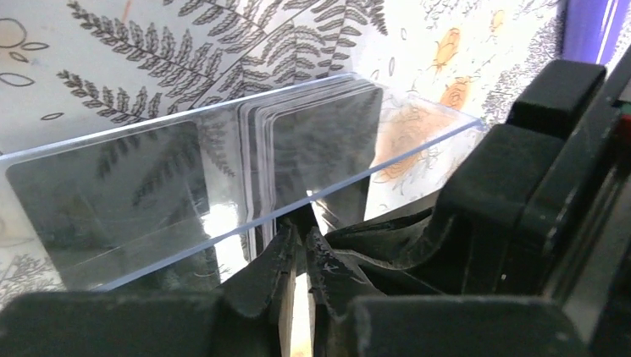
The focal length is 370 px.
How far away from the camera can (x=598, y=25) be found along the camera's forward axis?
24.6cm

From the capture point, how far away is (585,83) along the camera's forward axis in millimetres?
70

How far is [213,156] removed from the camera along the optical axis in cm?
12.1

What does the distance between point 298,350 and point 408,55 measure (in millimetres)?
209

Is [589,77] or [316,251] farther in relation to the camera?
[316,251]

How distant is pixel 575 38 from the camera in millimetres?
261

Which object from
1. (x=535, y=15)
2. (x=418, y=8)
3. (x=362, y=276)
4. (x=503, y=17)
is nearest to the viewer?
(x=362, y=276)

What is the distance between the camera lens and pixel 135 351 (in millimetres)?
30

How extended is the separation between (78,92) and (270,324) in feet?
0.271

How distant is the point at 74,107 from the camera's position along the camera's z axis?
10.0 centimetres

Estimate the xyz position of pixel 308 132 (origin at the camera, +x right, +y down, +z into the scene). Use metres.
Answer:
(-0.002, -0.015, 0.120)

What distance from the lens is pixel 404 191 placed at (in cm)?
24.3

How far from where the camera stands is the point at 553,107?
0.068 metres

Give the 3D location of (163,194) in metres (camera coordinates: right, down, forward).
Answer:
(-0.051, 0.005, 0.120)

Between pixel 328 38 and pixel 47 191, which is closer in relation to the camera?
pixel 47 191

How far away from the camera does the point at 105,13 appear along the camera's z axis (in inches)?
3.73

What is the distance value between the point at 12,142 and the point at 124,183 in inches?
1.21

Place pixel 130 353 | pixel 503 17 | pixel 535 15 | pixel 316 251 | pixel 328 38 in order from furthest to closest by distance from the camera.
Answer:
pixel 535 15
pixel 503 17
pixel 328 38
pixel 316 251
pixel 130 353

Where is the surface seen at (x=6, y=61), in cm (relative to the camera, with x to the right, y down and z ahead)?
(-7.6, -2.9, 8.7)

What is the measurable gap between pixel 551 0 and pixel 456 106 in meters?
0.095

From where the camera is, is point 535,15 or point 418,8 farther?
point 535,15

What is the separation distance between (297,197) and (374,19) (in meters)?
0.097

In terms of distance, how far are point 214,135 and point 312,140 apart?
0.034 m
